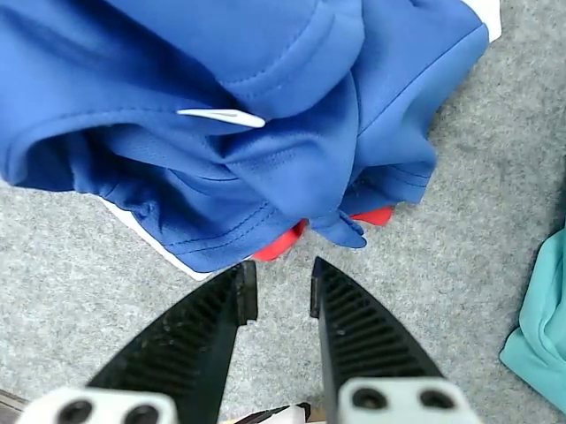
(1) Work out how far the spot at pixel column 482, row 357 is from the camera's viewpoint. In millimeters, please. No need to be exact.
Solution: 267 millimeters
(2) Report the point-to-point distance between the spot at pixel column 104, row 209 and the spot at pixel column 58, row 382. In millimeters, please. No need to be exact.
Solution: 135 millimeters
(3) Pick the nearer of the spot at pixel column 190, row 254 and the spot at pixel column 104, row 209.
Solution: The spot at pixel column 190, row 254
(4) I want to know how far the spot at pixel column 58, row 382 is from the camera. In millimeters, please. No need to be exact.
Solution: 287 millimeters
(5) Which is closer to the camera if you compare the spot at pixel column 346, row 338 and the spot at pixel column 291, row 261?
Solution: The spot at pixel column 346, row 338
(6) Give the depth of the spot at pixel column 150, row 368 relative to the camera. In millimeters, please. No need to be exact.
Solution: 85 millimeters
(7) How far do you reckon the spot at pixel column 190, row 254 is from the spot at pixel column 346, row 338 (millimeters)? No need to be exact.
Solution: 105 millimeters
